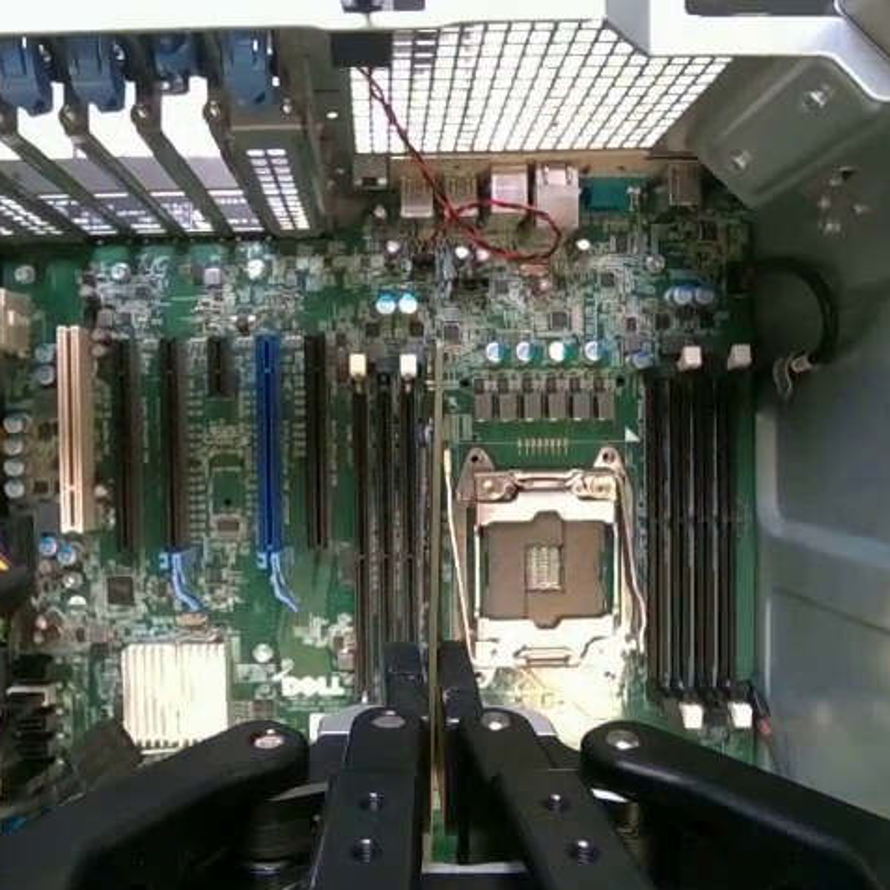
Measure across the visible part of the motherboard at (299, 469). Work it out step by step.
True span ≈ 31.5 cm
Endpoints: (6, 469), (750, 469)
Apparent span = 750 - 6 = 744 px
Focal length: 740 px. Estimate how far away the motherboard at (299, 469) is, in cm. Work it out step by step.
Depth = focal length × true span / apparent span = 740 × 31.5 / 744 = 31.3 cm
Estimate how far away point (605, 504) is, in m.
0.306
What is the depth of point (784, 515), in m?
0.297
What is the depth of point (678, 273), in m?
0.312
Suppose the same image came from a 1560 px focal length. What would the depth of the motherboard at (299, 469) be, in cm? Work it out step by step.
Depth = focal length × true span / apparent span = 1560 × 31.5 / 744 = 66.0 cm
